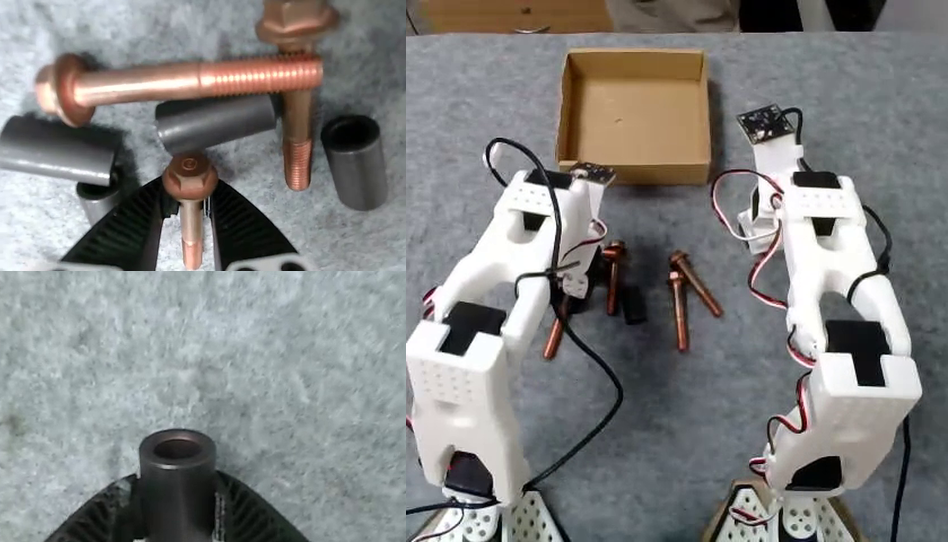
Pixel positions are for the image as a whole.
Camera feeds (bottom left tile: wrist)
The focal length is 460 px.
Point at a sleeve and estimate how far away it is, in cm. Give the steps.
Position in the image: (179, 477)
Edges: (141, 501), (214, 503)
Size in pixels = √((214 - 141)² + (503 - 501)²) = 73 px
Physical size ≈ 1.9 cm
Depth = focal length × physical size / size in pixels = 460 × 1.9 / 73 = 12.0 cm
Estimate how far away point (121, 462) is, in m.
0.134
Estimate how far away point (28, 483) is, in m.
0.133
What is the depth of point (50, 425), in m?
0.130
